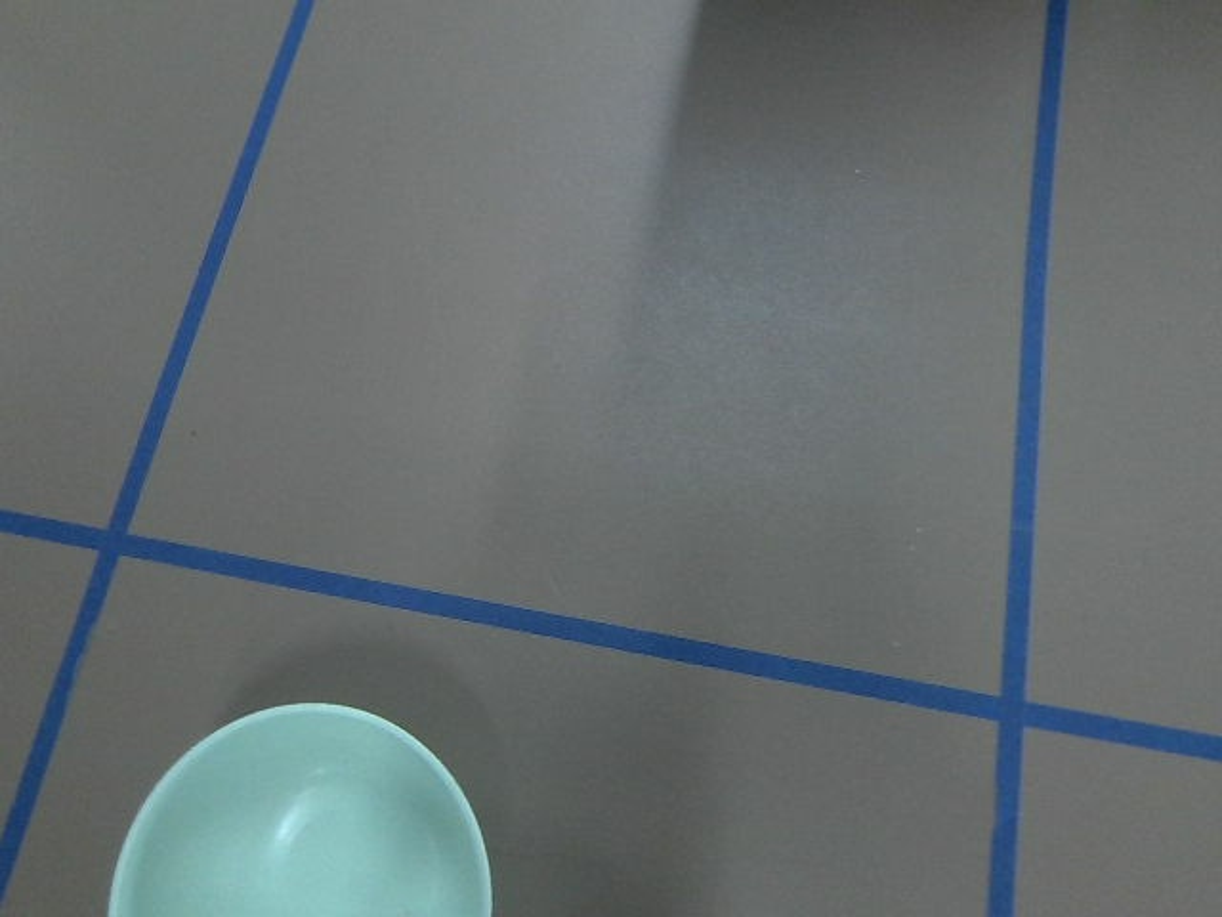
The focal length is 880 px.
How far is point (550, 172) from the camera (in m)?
0.445
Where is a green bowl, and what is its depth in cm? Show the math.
Pixel: (308, 810)
Edge pixels: (140, 810), (470, 810)
Apparent size = 470 - 140 = 330 px
Physical size: about 12.3 cm
Distance = focal length * physical size / apparent size = 880 * 12.3 / 330 = 32.8 cm
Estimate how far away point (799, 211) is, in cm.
43.3
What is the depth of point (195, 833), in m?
0.341
